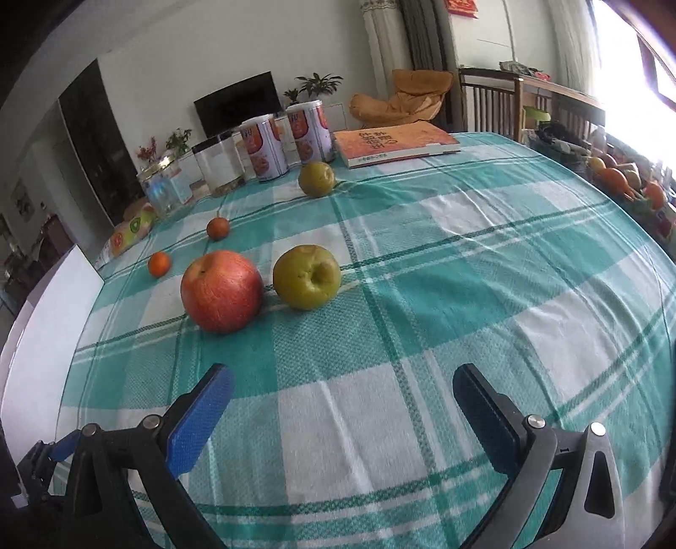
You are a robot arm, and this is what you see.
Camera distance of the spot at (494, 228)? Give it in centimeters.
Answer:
approx. 21.7 centimeters
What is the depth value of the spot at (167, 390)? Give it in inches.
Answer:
approx. 6.4 inches
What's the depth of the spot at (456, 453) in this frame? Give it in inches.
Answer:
approx. 4.2 inches
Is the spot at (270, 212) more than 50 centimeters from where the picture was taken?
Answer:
no
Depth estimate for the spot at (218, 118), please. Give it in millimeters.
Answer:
approx. 2047 millimeters
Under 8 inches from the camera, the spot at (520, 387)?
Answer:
yes
